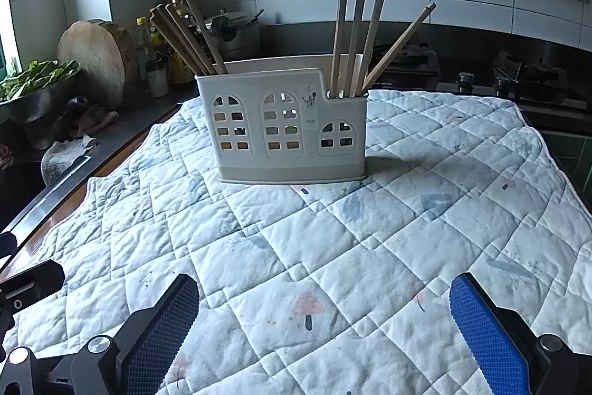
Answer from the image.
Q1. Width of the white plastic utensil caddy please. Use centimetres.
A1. 18.7

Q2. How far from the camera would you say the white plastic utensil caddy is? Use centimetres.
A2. 35.9

